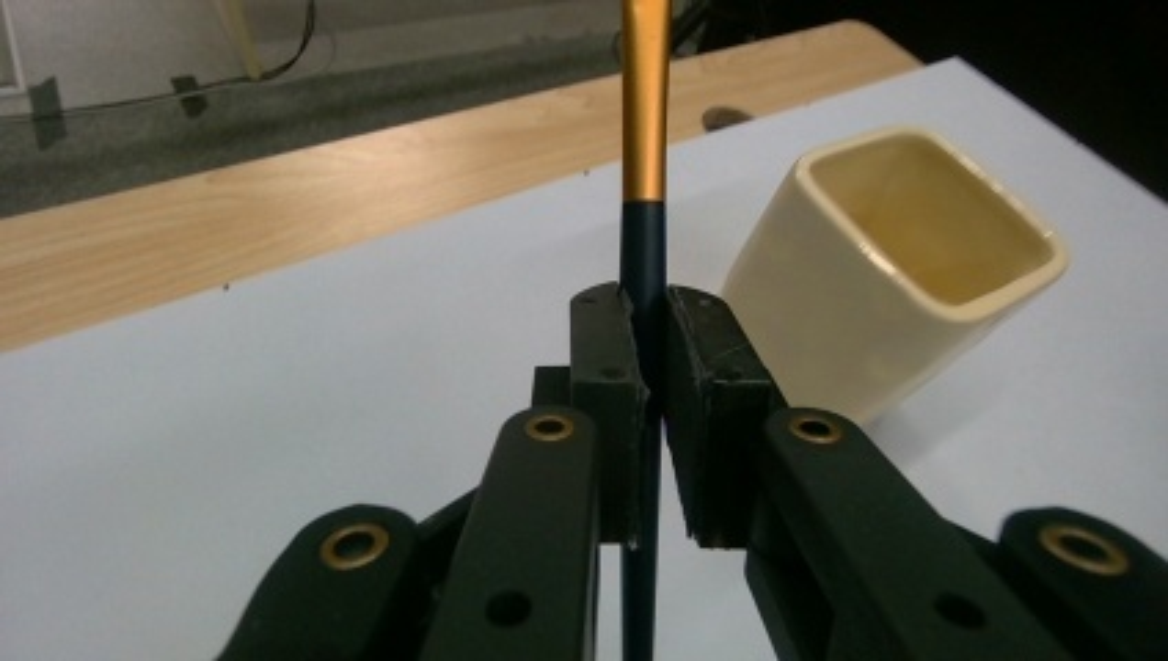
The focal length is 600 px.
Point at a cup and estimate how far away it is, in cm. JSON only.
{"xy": [852, 323], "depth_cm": 20.7}
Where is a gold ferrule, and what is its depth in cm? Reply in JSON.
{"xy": [645, 128], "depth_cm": 9.0}
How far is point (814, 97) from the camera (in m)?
0.491
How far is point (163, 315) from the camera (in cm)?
26.1
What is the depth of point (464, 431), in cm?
25.5
